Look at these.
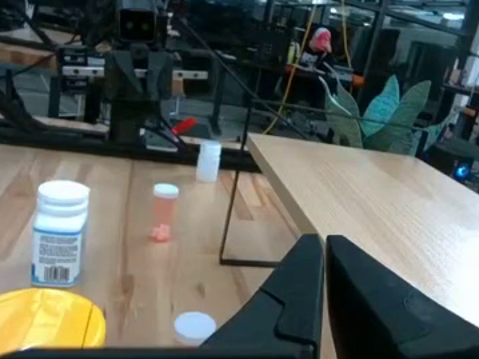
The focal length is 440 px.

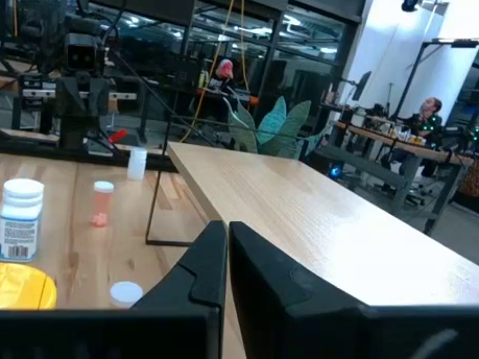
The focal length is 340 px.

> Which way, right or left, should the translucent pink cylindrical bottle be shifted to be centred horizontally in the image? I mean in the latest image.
Right
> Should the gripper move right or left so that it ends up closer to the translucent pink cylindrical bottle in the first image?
Left
